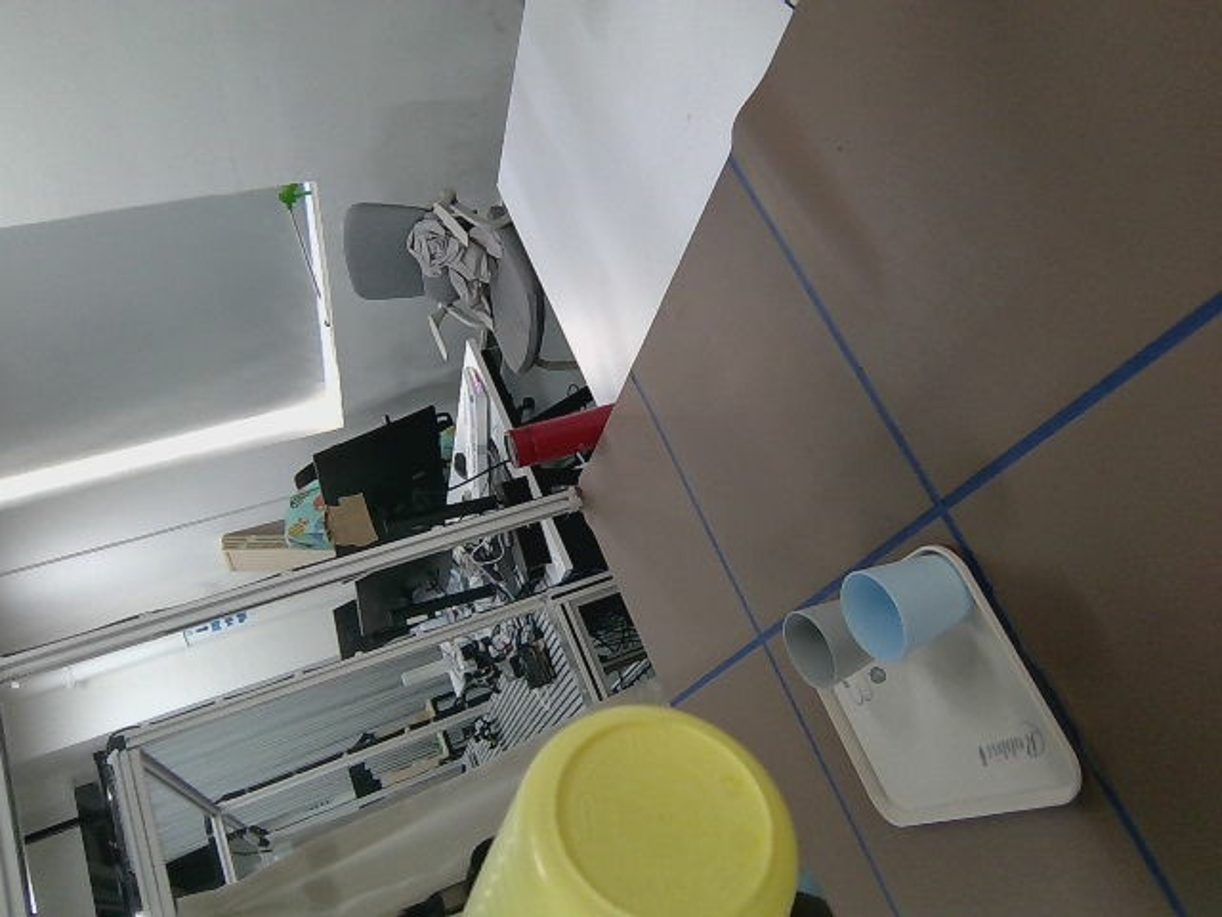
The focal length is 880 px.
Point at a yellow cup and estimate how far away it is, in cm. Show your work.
Position in the image: (642, 812)
Edges: (510, 811), (787, 811)
Span in pixels = 787 - 510 = 277 px
Actual span ≈ 5.5 cm
Depth = focal length · actual span / span in pixels = 880 · 5.5 / 277 = 17.5 cm
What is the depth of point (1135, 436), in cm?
55.7
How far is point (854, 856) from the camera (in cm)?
102.2
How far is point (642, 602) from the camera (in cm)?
142.3
